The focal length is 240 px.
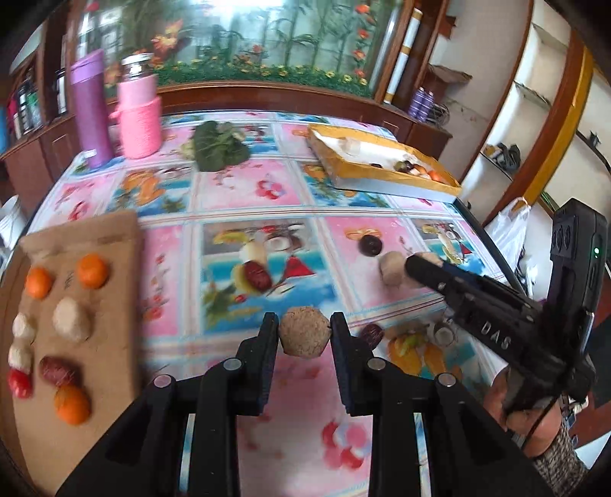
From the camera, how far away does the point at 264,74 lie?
0.938 meters

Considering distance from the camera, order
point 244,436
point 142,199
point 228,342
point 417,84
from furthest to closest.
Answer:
point 417,84, point 142,199, point 228,342, point 244,436

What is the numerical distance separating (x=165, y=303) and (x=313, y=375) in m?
0.139

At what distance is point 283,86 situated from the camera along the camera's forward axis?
97.1cm

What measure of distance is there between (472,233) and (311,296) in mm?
364

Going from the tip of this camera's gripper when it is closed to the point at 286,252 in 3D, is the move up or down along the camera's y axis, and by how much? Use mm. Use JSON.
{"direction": "up", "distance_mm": 40}

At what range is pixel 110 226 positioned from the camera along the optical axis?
0.179 m

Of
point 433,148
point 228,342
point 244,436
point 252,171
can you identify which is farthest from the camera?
point 433,148

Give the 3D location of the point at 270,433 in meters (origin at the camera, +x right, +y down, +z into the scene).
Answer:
(-0.024, 0.125, 0.131)

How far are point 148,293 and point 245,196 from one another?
0.168 m

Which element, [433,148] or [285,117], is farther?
[433,148]

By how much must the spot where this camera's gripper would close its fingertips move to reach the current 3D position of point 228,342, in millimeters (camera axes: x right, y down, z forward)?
(-60, 32, 40)

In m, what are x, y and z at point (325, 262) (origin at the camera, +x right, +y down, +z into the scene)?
(0.021, 0.006, 0.244)

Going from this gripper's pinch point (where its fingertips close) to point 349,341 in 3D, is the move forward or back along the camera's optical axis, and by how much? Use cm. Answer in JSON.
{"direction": "back", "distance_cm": 3.7}

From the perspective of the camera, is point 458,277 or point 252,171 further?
point 252,171

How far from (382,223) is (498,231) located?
92.3cm

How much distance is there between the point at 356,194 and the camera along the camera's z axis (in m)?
0.345

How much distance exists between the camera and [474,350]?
0.205 m

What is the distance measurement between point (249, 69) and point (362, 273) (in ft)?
4.045

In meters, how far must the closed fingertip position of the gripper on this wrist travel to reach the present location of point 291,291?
0.084

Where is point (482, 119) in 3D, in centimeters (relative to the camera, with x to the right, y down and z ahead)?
(116.1, -90.0, 100.1)

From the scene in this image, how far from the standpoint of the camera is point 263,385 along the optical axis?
0.074 meters

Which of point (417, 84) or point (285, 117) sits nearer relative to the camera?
point (285, 117)

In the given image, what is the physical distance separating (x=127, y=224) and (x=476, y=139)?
1.760 metres

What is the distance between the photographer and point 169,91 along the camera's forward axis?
78.1 cm

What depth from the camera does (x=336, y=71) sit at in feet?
3.400

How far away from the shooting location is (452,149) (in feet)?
4.280
